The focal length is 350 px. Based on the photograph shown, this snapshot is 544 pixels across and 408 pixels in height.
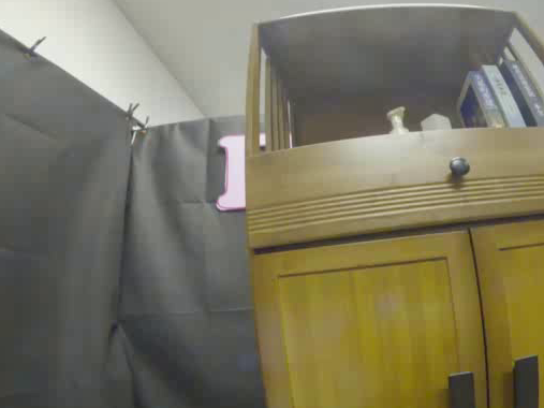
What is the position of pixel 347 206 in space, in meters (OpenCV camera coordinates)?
(0.095, 0.003, 0.430)

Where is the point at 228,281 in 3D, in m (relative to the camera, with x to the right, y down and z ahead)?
(-0.128, 0.242, 0.935)

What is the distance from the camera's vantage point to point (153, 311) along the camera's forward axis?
3.113 feet

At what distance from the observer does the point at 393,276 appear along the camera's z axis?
37.9 centimetres

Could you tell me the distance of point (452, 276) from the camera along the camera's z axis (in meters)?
0.361

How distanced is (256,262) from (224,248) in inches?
21.84

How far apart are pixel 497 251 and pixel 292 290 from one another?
268 millimetres

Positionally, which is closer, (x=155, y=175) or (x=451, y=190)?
(x=451, y=190)

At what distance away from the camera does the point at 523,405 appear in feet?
0.845

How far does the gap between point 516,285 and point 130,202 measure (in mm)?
1072

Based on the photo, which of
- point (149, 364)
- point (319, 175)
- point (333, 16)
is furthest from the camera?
point (149, 364)

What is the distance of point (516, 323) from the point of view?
32.2 cm

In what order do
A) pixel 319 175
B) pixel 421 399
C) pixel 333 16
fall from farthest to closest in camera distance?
1. pixel 333 16
2. pixel 319 175
3. pixel 421 399

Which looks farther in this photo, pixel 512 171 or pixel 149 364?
pixel 149 364

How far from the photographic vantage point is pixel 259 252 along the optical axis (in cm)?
43.6

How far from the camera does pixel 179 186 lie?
105.5 cm

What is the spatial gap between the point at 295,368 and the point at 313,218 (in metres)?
0.214

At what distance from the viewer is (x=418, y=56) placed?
715mm

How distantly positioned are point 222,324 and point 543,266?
2.662 feet

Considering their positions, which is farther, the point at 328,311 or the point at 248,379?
the point at 248,379

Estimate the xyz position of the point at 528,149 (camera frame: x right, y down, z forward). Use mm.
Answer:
(360, -110, 393)

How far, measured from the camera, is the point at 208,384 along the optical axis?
85.9 cm

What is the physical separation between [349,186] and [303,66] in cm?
49.8
